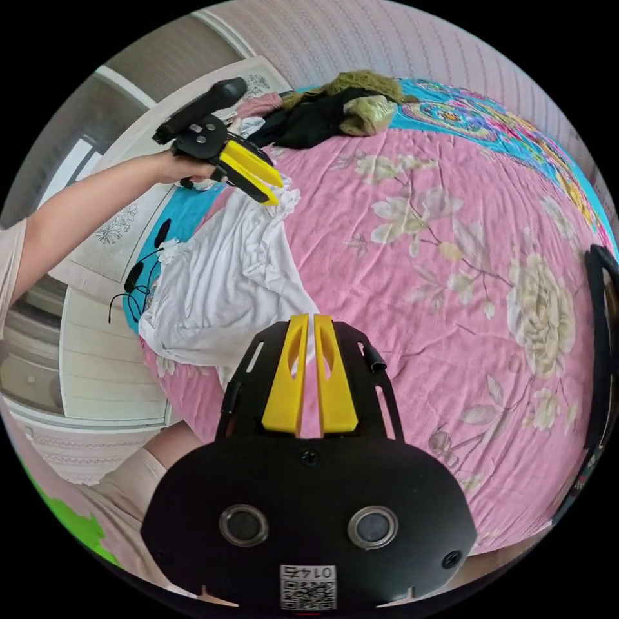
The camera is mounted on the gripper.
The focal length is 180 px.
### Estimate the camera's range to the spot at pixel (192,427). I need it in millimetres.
293 millimetres.

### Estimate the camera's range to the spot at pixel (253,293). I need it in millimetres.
278 millimetres.

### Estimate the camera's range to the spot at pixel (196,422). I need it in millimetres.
285 millimetres.

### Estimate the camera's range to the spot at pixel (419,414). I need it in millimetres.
163 millimetres.

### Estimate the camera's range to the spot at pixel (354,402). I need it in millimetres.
64 millimetres.

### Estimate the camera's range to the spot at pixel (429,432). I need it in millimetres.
152 millimetres.

